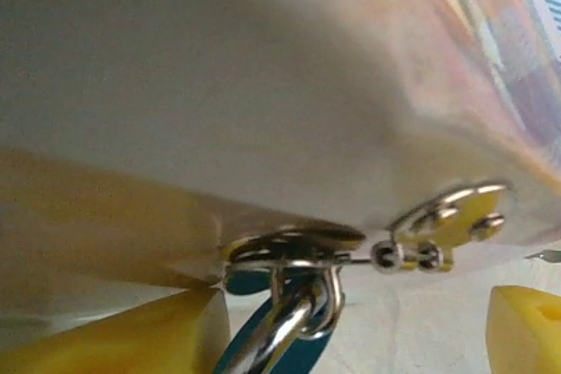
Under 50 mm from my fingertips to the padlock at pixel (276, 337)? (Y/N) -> Y
